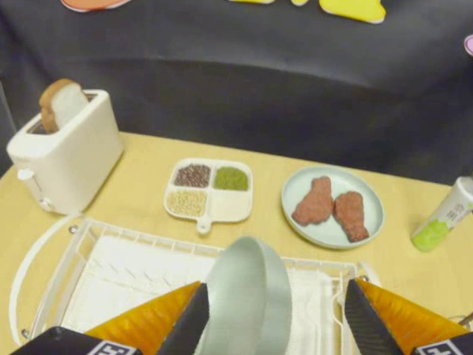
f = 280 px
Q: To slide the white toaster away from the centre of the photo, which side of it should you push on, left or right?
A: right
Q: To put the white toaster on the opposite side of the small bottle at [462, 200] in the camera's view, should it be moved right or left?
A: right
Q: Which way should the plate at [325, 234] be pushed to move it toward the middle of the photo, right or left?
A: left
